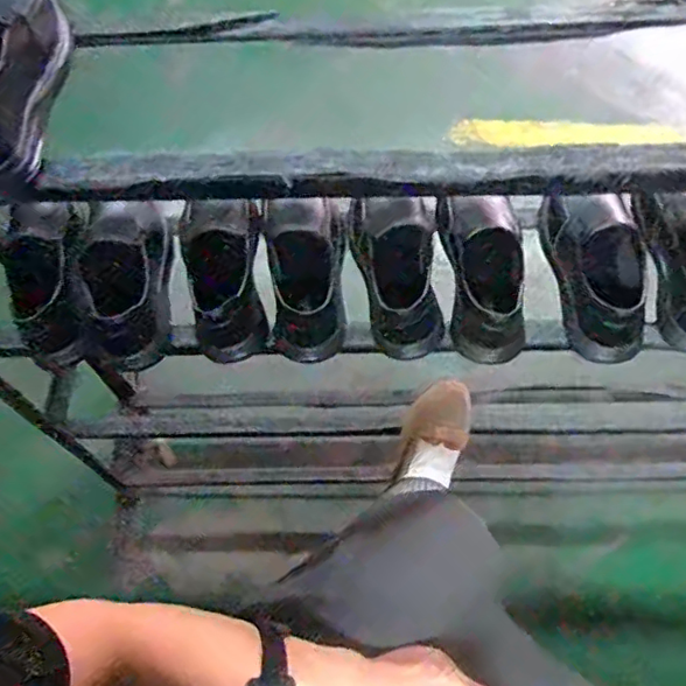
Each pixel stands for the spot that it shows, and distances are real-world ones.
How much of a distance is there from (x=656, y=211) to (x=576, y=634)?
1001 mm

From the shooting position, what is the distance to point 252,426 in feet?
4.815

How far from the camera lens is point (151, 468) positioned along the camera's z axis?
1430 millimetres

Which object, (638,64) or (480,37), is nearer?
(480,37)

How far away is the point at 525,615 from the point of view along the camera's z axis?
55.84 inches

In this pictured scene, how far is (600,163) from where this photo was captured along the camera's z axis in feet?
1.739

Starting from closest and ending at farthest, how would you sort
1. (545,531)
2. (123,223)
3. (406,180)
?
(406,180) → (123,223) → (545,531)

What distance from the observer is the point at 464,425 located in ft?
3.326

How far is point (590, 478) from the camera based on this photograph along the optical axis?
4.461 feet

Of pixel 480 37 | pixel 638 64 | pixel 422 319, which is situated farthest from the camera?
pixel 638 64

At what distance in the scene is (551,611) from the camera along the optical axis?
4.613ft

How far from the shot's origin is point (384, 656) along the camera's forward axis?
0.546 m

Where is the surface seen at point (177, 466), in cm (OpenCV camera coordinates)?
(-36.1, 26.9, 144.4)

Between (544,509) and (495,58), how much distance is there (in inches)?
58.73

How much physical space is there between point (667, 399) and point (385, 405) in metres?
0.588

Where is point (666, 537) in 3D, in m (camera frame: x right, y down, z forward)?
(0.675, 0.405, 1.378)

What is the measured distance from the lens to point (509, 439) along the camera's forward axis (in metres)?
1.387

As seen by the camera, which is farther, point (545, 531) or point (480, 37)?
point (545, 531)

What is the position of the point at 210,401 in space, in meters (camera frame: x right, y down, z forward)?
(-0.299, 0.133, 1.492)

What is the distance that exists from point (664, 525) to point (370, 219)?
3.316 feet

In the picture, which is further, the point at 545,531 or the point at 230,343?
the point at 545,531

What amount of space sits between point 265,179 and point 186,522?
3.615 feet

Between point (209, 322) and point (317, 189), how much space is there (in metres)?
0.262
